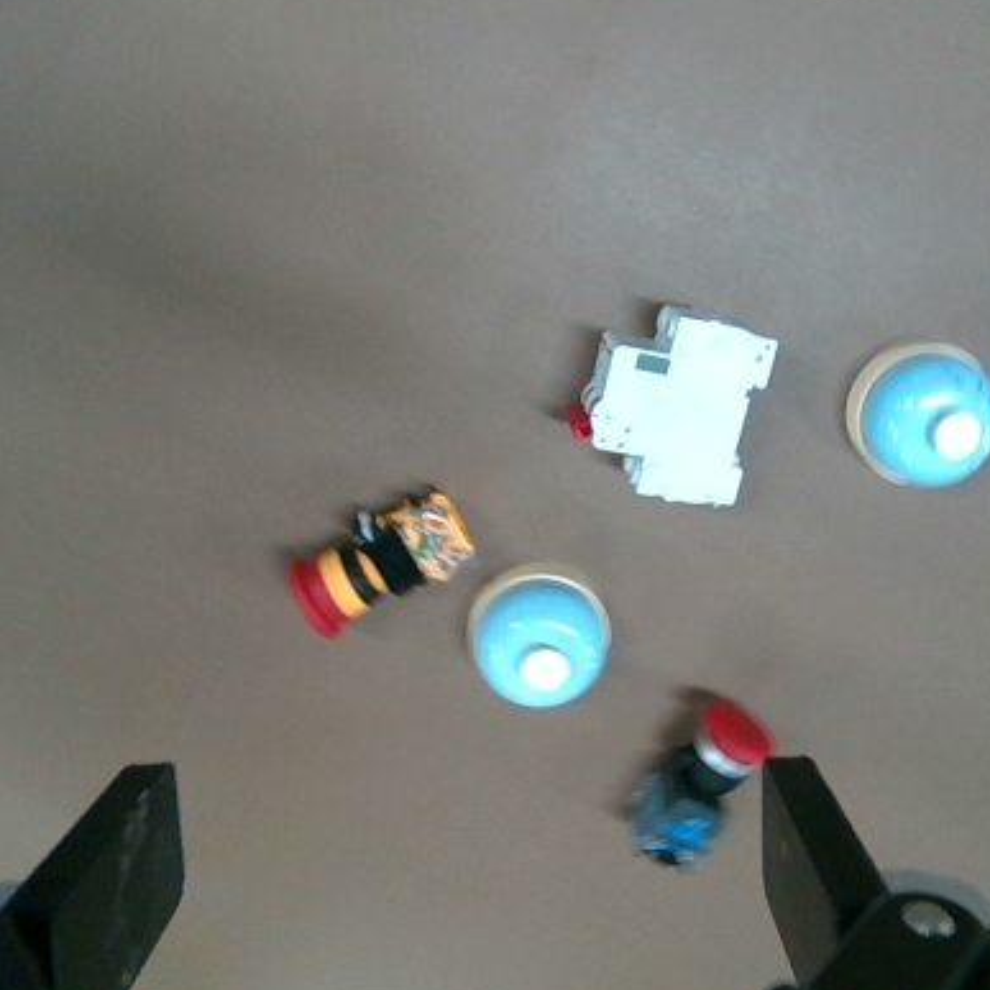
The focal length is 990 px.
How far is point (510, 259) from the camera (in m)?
0.42
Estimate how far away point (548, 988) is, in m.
0.53
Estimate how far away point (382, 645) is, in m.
0.47
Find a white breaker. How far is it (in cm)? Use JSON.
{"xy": [668, 397], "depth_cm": 40.7}
